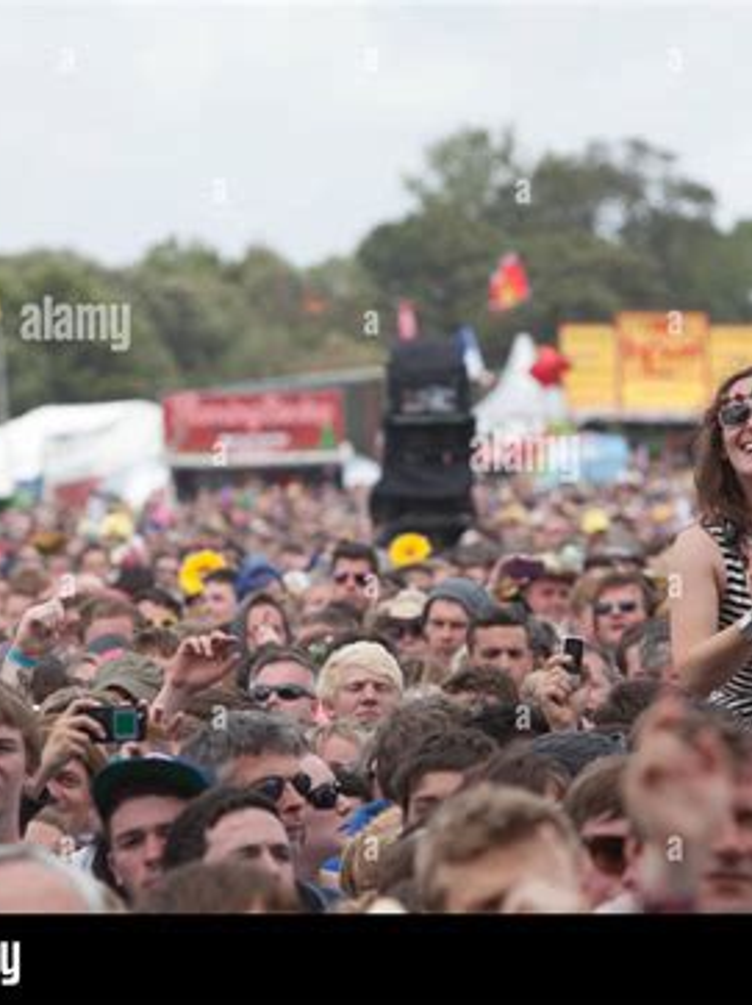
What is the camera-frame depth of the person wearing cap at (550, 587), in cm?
1367.2
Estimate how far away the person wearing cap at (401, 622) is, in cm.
1233.6
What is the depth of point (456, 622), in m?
11.570
